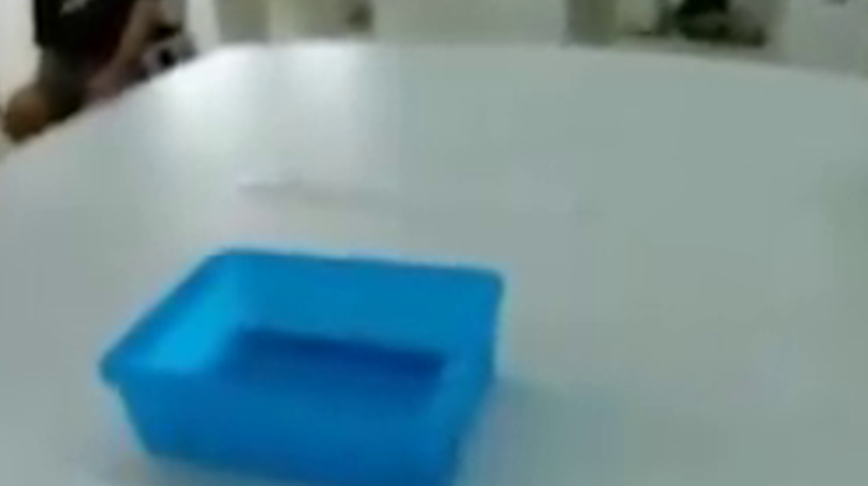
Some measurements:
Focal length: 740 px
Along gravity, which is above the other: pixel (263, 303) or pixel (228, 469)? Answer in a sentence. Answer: Pixel (263, 303) is higher.
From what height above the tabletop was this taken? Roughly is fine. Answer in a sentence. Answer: It's 0.24 meters up.
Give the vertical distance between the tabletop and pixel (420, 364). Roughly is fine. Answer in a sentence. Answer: Its height is 0.00 meters.
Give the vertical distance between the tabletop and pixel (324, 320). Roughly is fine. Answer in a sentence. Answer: It's 0.02 meters up.
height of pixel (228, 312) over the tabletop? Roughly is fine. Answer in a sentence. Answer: Its height is 0.02 meters.
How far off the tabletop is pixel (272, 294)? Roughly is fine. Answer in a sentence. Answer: Its height is 0.03 meters.
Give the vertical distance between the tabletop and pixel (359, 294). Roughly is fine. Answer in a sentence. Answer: It's 0.04 meters up.
